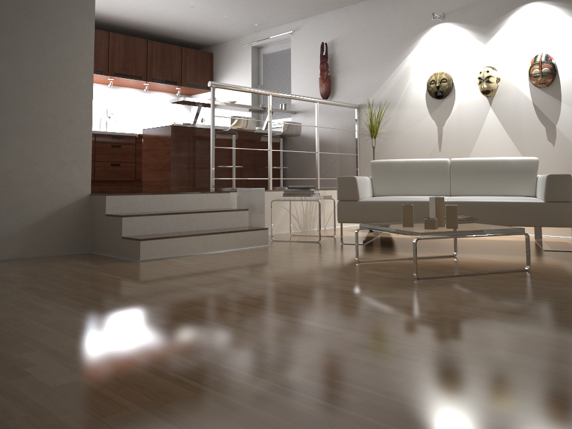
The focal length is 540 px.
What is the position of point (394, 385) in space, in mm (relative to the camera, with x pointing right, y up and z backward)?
(282, -438, -1491)

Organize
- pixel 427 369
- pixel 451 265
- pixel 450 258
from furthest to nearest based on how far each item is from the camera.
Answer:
pixel 450 258 → pixel 451 265 → pixel 427 369

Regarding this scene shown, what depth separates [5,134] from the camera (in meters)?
3.79

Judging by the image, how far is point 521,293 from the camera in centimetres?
264

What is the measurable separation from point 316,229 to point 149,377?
15.3ft

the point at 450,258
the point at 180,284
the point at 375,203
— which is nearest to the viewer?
the point at 180,284

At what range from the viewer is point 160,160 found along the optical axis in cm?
641

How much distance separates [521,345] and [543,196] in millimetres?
2621

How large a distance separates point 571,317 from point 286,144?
5716 mm

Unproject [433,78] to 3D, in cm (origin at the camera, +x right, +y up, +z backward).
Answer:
(164, 151, -591)

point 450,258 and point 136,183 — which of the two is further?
point 136,183

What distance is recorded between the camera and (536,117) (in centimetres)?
522

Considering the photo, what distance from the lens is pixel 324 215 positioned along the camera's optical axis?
627 centimetres

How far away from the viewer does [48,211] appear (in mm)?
4036

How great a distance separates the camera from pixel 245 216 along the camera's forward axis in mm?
4760

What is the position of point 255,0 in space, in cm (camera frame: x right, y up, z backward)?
(-38, 266, -649)

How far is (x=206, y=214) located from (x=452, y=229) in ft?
6.67

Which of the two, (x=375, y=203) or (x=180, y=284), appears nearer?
(x=180, y=284)

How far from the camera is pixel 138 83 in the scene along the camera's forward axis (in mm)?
7989

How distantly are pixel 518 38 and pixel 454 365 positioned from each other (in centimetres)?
462

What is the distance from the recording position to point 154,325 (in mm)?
2093

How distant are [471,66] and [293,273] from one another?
361 centimetres

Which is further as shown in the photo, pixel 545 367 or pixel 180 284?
pixel 180 284
